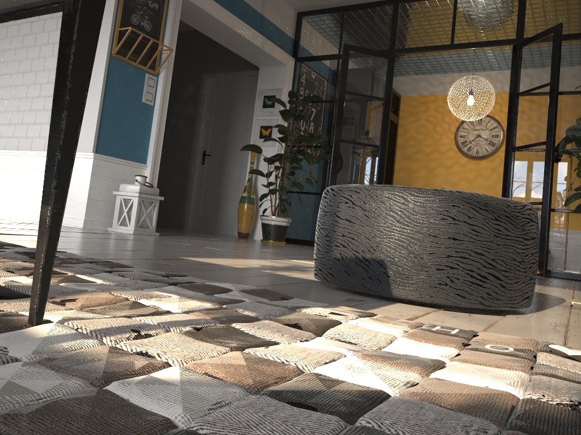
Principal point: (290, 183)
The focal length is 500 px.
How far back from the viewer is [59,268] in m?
1.18

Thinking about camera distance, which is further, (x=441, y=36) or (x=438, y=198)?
(x=441, y=36)

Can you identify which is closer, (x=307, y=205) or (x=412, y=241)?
(x=412, y=241)

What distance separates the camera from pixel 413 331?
2.91 feet

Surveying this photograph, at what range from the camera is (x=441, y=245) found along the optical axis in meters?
1.38

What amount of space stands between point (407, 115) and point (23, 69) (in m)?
5.85

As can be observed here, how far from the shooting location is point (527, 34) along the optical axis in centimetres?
513

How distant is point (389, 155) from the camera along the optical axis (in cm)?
814

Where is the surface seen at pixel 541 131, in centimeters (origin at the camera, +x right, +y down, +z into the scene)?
(232, -48, 464)

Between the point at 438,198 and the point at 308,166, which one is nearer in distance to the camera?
the point at 438,198

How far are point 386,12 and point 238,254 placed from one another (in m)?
4.15

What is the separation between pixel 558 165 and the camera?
4.83m

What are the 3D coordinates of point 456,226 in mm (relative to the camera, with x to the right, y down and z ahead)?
(459, 121, 1387)

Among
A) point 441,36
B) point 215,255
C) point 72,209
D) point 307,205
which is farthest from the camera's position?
point 307,205

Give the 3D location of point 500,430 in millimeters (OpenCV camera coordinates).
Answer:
(196, 230, 467)

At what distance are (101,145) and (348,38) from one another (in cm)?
342

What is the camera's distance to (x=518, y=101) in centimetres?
501

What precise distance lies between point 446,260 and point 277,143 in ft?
16.4

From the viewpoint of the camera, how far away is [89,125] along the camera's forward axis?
3.99m

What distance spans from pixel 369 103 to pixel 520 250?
4.39 m

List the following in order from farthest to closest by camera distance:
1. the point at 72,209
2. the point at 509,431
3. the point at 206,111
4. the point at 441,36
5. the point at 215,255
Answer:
1. the point at 206,111
2. the point at 441,36
3. the point at 72,209
4. the point at 215,255
5. the point at 509,431

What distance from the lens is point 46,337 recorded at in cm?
57

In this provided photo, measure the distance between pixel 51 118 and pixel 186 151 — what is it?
6806mm
